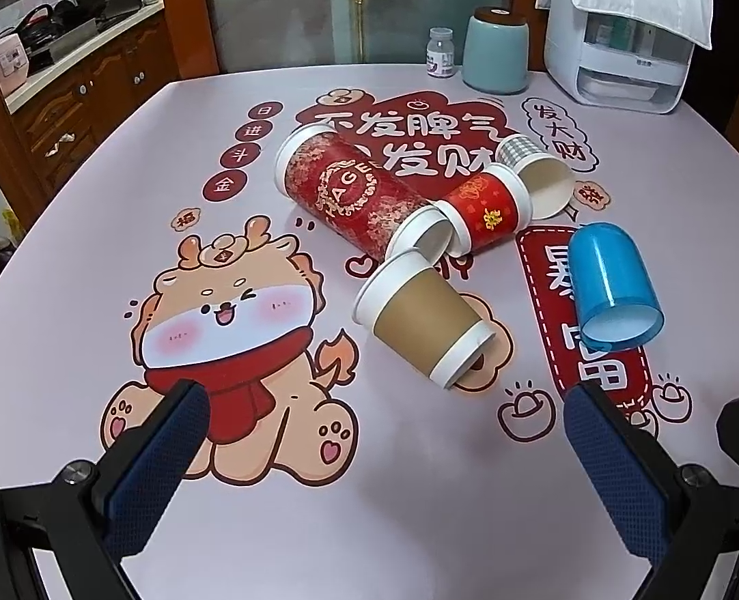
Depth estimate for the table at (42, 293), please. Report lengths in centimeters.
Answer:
Looks like 37.3 cm.
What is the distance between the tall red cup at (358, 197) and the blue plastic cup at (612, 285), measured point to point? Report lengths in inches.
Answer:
Just about 8.5 in.
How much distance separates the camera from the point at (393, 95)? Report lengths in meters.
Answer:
About 0.611 m.
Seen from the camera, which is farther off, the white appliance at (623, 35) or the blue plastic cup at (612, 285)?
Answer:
That's the white appliance.
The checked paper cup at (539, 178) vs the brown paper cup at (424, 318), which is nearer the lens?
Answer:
That's the brown paper cup.
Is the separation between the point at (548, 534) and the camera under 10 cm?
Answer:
No.
